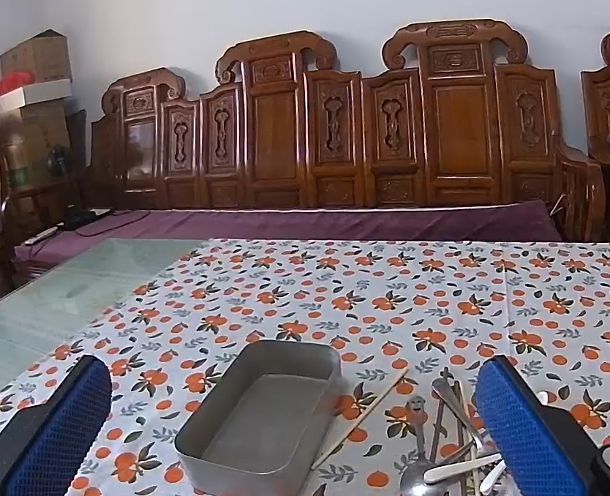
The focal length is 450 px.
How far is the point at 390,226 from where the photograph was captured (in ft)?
4.55

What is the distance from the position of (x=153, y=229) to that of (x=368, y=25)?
1136 millimetres

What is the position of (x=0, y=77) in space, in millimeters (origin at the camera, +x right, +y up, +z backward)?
(-1740, 969, -2010)

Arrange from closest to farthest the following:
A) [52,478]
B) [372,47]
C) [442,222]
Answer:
[52,478] < [442,222] < [372,47]

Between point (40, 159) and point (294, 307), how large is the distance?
1.83 metres

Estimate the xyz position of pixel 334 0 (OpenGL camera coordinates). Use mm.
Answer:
(118, 946, -1540)

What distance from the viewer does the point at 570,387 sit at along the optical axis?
0.45 meters

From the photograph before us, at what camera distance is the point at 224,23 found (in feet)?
5.68

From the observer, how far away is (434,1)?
1.41 meters

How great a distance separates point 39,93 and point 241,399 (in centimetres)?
205.4

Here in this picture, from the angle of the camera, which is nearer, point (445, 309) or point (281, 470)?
point (281, 470)

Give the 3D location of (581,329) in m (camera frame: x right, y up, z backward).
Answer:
(0.396, -0.119, -0.553)

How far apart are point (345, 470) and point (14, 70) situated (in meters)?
2.54

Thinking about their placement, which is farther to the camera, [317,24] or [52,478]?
[317,24]

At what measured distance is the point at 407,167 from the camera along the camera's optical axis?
1.54 meters

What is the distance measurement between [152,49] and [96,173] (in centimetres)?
70.1

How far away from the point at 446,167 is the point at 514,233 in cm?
39.1

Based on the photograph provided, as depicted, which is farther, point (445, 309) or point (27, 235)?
point (27, 235)

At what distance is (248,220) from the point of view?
1626 millimetres

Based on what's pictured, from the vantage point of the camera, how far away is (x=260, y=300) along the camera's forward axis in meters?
0.78

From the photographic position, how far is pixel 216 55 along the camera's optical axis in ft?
5.91

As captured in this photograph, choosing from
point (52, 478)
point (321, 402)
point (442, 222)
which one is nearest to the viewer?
point (52, 478)

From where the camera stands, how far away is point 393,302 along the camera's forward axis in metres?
0.72
